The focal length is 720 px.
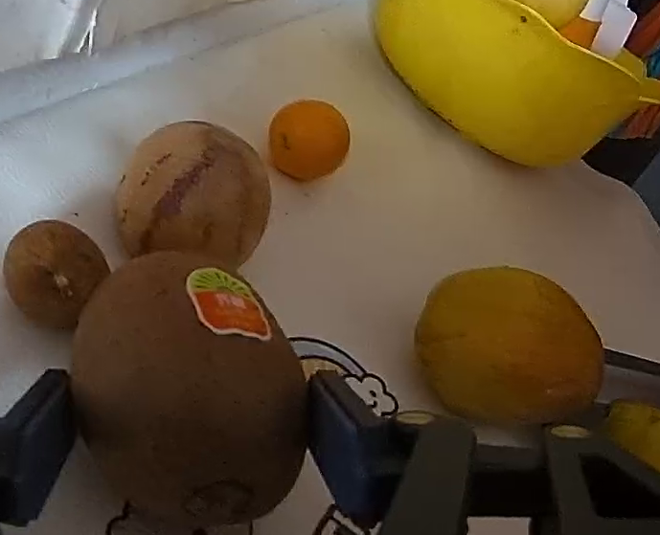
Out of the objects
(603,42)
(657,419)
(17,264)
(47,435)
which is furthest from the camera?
(603,42)

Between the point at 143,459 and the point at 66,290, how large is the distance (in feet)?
0.20

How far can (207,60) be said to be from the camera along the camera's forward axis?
31.8 centimetres

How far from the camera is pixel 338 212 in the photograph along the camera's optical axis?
0.29m

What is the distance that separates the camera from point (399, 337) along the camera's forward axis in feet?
0.85

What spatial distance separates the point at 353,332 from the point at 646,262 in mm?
321

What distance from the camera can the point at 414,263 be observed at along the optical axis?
299 millimetres

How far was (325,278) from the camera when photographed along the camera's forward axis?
0.26 metres

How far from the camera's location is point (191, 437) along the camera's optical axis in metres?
0.12

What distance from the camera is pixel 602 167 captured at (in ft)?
4.12

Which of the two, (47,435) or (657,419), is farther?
(657,419)

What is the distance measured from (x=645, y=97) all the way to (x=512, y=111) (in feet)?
0.27

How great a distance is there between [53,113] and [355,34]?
266 millimetres

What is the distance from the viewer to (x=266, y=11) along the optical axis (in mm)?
359

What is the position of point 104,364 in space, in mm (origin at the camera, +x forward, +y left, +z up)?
(128, 42, -19)

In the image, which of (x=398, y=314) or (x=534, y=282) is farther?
(x=398, y=314)

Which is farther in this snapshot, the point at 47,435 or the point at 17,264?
the point at 17,264

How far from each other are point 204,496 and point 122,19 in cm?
16.4

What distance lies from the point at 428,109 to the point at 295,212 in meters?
0.19

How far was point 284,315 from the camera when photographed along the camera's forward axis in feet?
0.76

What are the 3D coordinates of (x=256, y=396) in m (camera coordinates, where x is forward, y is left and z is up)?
(0.126, 0.013, -0.023)

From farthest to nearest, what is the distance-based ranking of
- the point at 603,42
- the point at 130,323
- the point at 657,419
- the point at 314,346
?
the point at 603,42 > the point at 657,419 > the point at 314,346 > the point at 130,323

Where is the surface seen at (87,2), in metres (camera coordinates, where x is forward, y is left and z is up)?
(0.192, 0.070, 0.079)
